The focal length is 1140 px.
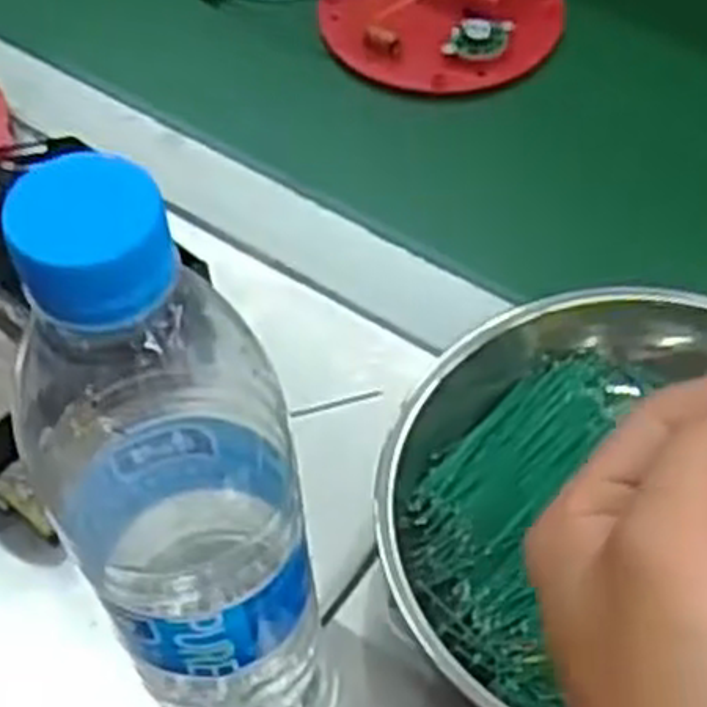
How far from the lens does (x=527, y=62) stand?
0.58m

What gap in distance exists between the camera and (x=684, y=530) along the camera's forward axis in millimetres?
247

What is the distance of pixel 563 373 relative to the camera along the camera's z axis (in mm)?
444

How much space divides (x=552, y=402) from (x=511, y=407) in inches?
0.63

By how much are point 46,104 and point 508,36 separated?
230mm

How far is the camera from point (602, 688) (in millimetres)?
242

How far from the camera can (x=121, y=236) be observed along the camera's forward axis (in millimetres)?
215

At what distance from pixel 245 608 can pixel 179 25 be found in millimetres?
683

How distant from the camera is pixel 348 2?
2.005 ft

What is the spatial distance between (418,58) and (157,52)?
379mm

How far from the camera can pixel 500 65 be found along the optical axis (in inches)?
22.84

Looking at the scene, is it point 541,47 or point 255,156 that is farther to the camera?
point 255,156

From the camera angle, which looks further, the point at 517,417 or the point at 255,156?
the point at 255,156

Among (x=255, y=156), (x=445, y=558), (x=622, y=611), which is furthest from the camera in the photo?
(x=255, y=156)

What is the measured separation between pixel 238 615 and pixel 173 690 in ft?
0.29

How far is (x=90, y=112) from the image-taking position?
57.7 centimetres

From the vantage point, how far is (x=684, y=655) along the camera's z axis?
233mm

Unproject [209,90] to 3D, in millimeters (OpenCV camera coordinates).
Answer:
(-109, -200, 904)

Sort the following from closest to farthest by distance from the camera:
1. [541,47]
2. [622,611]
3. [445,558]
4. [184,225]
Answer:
[622,611] → [445,558] → [184,225] → [541,47]

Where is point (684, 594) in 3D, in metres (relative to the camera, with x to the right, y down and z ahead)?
(0.071, 0.052, 0.239)

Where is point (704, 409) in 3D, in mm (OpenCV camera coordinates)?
(89, 14, 286)

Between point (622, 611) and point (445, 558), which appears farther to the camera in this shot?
point (445, 558)

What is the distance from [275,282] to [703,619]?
0.972 feet
